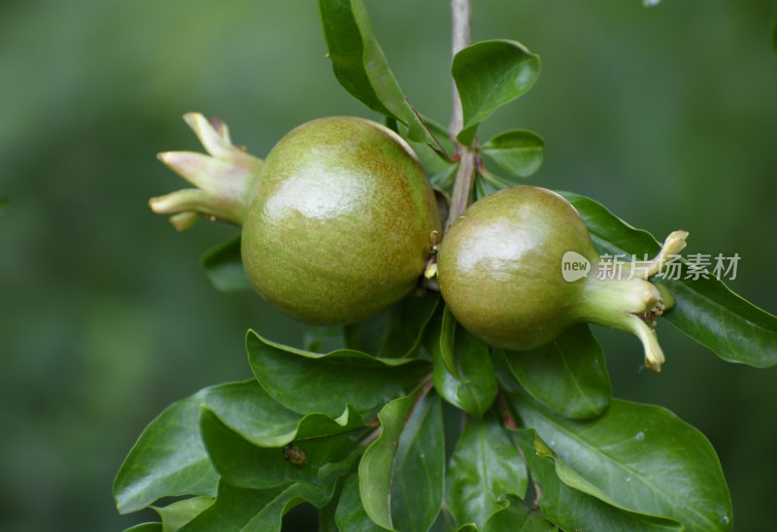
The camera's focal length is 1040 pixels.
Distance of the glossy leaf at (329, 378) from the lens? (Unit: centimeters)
About 22.4 cm
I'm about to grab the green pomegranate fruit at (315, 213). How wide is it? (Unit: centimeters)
About 4.3 cm
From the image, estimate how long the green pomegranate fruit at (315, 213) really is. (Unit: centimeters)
About 6.0 cm
